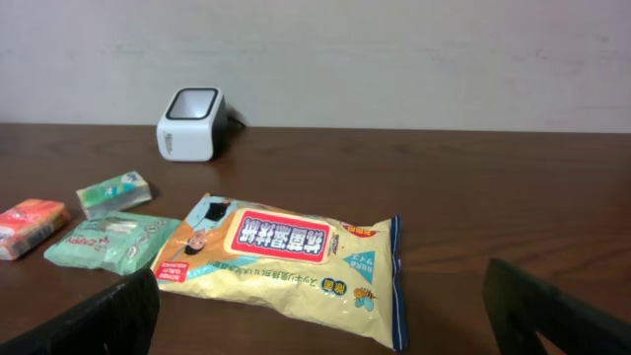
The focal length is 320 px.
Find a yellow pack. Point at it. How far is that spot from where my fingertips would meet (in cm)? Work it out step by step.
Where the fingertips would meet: pixel (311, 293), depth: about 9.5 cm
Yellow pack: pixel (250, 252), depth: about 27.1 cm
Ahead = object depth - fingertip depth = 27.1 - 9.5 = 17.6 cm
Right of the fingertips: about -5.2 cm
Down from the fingertips: about 3.0 cm
Total distance = sqrt(ahead^2 + right^2 + down^2) = sqrt(17.6^2 + (-5.2)^2 + 3.0^2) = 18.6 cm
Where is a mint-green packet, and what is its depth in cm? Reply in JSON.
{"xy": [116, 241], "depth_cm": 30.5}
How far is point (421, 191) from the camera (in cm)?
41.4
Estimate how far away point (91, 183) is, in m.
0.454
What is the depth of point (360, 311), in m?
0.231
